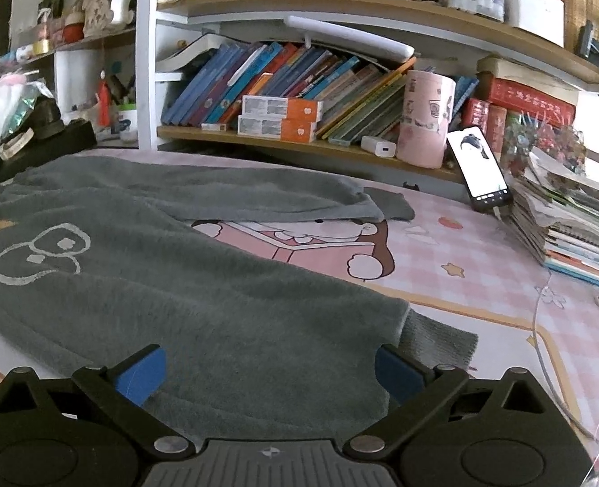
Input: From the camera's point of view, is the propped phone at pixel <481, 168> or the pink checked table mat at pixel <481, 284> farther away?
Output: the propped phone
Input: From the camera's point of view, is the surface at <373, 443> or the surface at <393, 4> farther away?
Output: the surface at <393, 4>
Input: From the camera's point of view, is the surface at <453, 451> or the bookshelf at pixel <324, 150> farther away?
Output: the bookshelf at pixel <324, 150>
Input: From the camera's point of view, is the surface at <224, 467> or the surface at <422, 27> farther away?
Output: the surface at <422, 27>
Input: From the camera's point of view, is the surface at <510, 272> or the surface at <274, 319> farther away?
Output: the surface at <510, 272>
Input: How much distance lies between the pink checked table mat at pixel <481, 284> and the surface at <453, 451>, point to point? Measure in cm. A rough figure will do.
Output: 28 centimeters
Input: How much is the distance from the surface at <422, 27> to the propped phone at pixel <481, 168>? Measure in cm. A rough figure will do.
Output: 29 centimeters
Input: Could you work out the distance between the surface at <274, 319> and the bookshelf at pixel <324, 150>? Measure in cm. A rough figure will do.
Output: 43 centimeters
